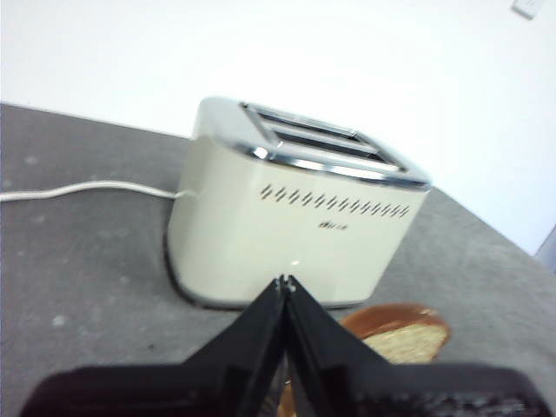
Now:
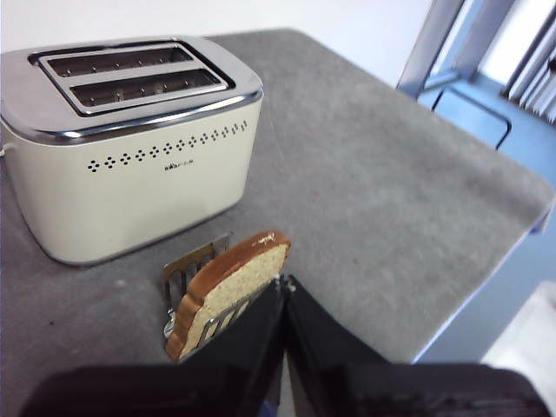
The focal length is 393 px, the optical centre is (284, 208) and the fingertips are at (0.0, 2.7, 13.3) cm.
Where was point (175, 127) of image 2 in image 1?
[347, 184]
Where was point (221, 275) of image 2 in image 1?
[375, 328]
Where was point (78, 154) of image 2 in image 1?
[258, 175]
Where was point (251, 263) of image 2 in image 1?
[408, 332]
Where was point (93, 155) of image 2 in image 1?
[269, 181]
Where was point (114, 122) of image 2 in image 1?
[299, 158]
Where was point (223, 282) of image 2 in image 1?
[373, 339]
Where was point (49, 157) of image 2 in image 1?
[235, 171]
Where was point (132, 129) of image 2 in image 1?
[311, 169]
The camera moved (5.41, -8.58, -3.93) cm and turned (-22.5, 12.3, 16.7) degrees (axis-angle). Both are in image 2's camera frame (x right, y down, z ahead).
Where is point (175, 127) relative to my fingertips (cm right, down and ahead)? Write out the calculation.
In image 1: (347, 184)
Lens distortion: small
With the camera's turn undone = (347, 184) rotated by (22.5, -12.3, -16.7) degrees = (230, 12)
Disparity in y = 12 - 127 = -115 px
Pixels from centre = 12 - 208 = -196 px
Depth = (focal length * move down - pixels from centre * move ahead) / disparity = (393 * (-8.58) - (-196) * (-3.93)) / (-115) = (-3371.94 - 770.28) / (-115) = -4142.22 / (-115) = 36.0 cm
Right of the camera = (x - centre x) * depth / focal length = (175 - 284) * 36.0 / 393 = -10.0 cm
Down from the camera = (y - centre y) * depth / focal length = (127 - 208) * 36.0 / 393 = -7.4 cm
Offset = (right, down, depth) - fingertips = (-10.0, -7.4, 36.0) - (0.0, 2.7, 13.3) = (-10.0, -10.1, 22.7) cm
Would closing now pinch that exact spot? no
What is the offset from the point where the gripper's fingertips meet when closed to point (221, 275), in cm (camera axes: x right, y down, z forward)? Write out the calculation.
In image 1: (375, 328)
Lens distortion: small
With the camera's turn undone = (375, 328) rotated by (22.5, -12.3, -16.7) degrees = (295, 153)
Disparity in y = 153 - 275 = -122 px
Pixels from centre = 153 - 208 = -55 px
Depth = (focal length * move down - pixels from centre * move ahead) / disparity = (393 * (-8.58) - (-55) * (-3.93)) / (-122) = (-3371.94 - 216.15) / (-122) = -3588.09 / (-122) = 29.4 cm
Right of the camera = (x - centre x) * depth / focal length = (221 - 284) * 29.4 / 393 = -4.7 cm
Down from the camera = (y - centre y) * depth / focal length = (275 - 208) * 29.4 / 393 = 5.0 cm
Offset = (right, down, depth) - fingertips = (-4.7, 5.0, 29.4) - (0.0, 2.7, 13.3) = (-4.7, 2.3, 16.1) cm
Would closing now pinch that exact spot? no
